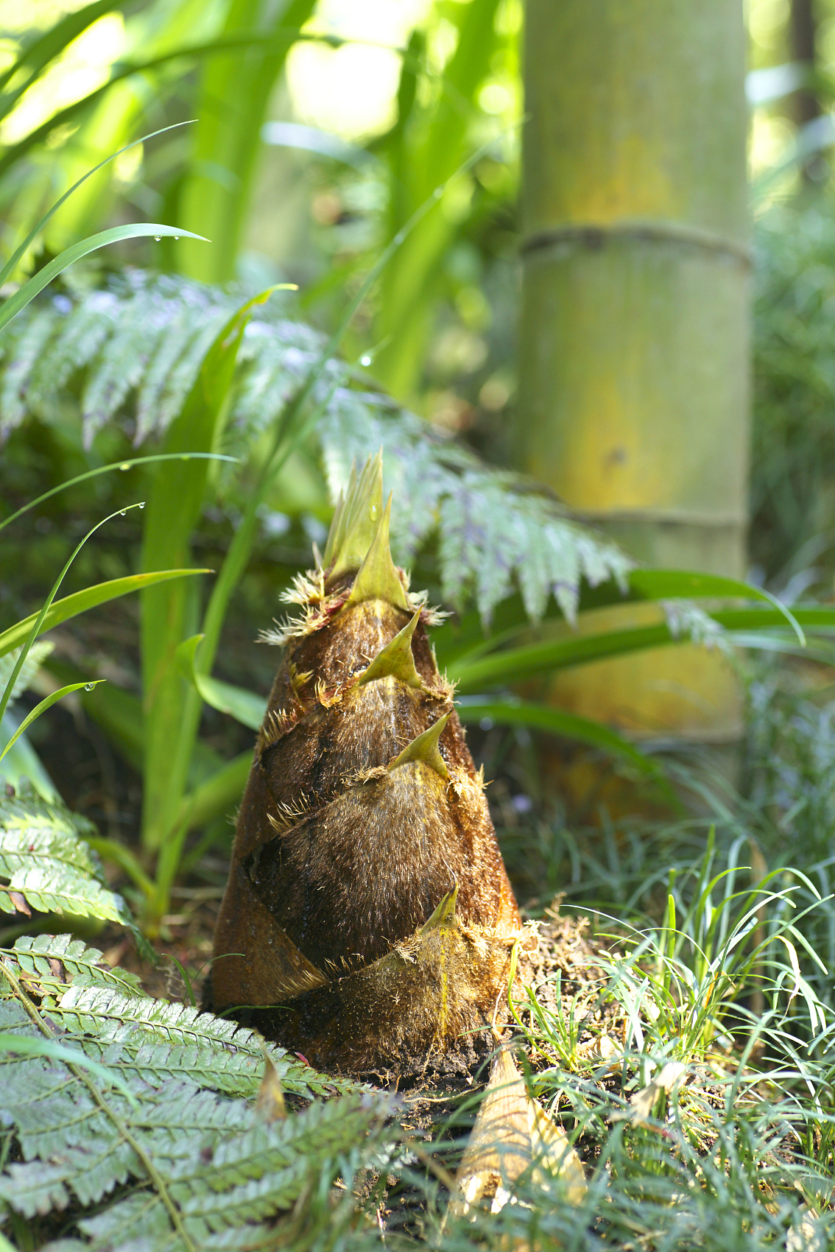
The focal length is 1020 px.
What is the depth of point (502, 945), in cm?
39.5
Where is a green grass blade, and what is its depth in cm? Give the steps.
Location: (171, 602)
Edges: (146, 847), (235, 309)
Size in the image = √((235 - 146)² + (847 - 309)²) = 545 px
Real size ≈ 26.7 cm
Depth = focal length · real size / size in the image = 1020 · 26.7 / 545 = 50.0 cm
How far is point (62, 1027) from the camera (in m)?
0.35
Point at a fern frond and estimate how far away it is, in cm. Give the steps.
Location: (178, 1044)
Edges: (50, 1010), (353, 1089)
Size in the image = √((353 - 50)² + (1089 - 1010)²) = 313 px
Real size ≈ 10.9 cm
Depth = focal length · real size / size in the image = 1020 · 10.9 / 313 = 35.5 cm
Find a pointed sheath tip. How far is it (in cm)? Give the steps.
Location: (356, 520)
Edges: (330, 582), (381, 451)
Size in the image = √((381 - 330)² + (582 - 451)²) = 141 px
Real size ≈ 5.5 cm
Depth = focal length · real size / size in the image = 1020 · 5.5 / 141 = 39.8 cm
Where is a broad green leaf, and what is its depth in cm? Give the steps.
Location: (559, 726)
Edges: (456, 701), (668, 784)
Size in the image = √((668 - 456)² + (784 - 701)²) = 228 px
Real size ≈ 12.5 cm
Depth = focal length · real size / size in the image = 1020 · 12.5 / 228 = 55.9 cm
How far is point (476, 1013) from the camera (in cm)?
38.3
